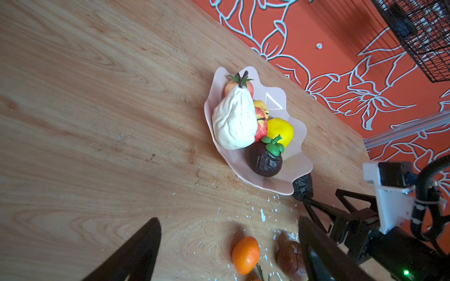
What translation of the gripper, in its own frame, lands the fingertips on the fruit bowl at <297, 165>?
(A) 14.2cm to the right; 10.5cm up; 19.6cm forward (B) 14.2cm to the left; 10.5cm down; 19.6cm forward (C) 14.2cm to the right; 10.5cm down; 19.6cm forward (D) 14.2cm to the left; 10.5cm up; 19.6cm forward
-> C
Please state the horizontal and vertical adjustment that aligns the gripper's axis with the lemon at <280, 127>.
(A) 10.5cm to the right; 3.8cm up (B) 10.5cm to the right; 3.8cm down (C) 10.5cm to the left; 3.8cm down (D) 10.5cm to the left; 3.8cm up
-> B
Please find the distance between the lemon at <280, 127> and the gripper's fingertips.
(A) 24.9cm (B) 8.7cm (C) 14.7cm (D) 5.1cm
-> A
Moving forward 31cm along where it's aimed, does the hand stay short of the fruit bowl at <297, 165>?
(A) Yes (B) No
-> B
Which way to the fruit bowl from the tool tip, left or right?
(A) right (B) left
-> A
